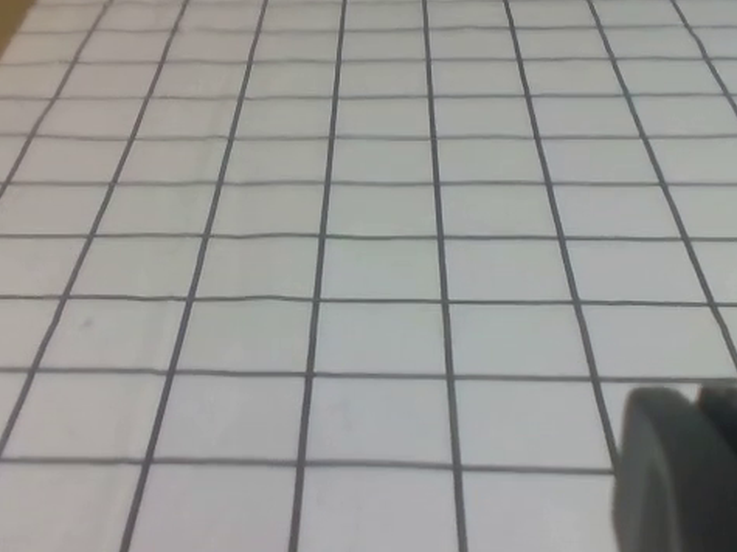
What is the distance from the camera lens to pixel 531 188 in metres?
0.409

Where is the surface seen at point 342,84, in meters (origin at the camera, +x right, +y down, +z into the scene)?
(-0.014, -0.100, 0.488)

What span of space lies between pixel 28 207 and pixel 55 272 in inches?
2.03

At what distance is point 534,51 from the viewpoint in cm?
51.4

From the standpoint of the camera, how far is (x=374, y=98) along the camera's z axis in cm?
47.5

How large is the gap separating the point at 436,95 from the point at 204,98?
0.390ft

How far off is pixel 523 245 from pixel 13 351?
0.649 feet

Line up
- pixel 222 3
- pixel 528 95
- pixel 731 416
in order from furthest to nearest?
pixel 222 3 > pixel 528 95 > pixel 731 416

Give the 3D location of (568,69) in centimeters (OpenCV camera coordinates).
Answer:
(10.4, -10.9, 49.7)

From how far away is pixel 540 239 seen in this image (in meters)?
0.381

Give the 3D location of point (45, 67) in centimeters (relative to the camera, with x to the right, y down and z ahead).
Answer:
(-17.6, -11.4, 50.8)

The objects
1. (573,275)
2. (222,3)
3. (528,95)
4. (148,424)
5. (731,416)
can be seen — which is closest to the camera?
(731,416)

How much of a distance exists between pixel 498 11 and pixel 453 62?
0.072 meters

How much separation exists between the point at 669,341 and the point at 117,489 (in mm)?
192

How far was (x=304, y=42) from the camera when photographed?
1.732 feet

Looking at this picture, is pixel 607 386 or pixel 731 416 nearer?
pixel 731 416

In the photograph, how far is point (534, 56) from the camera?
509 millimetres

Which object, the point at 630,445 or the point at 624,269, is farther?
the point at 624,269

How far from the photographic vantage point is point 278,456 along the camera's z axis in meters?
0.293

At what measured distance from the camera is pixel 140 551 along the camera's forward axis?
0.872ft

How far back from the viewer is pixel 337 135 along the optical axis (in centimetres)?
44.7

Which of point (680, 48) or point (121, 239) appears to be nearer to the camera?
point (121, 239)
